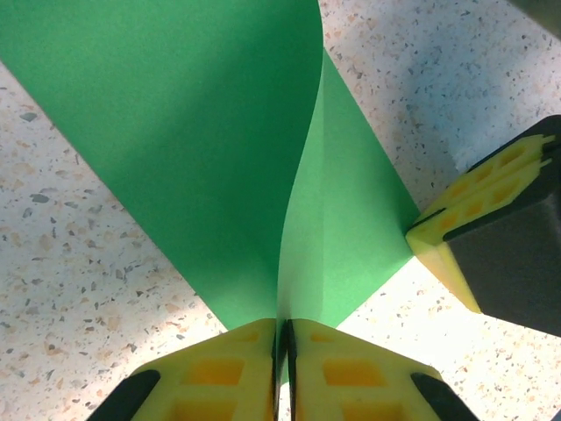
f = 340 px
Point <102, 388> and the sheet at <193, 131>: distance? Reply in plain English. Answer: Best guess: 9.9 cm.
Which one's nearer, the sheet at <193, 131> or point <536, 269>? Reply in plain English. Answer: Looks like point <536, 269>.
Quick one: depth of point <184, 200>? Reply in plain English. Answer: About 12.6 cm.
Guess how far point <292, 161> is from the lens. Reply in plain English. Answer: I'd say 13.7 cm.
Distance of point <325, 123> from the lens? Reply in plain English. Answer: About 14.1 cm.
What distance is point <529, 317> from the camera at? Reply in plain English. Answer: Point <529, 317> sits about 11.6 cm away.
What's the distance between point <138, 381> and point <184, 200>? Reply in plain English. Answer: About 7.5 cm apart.
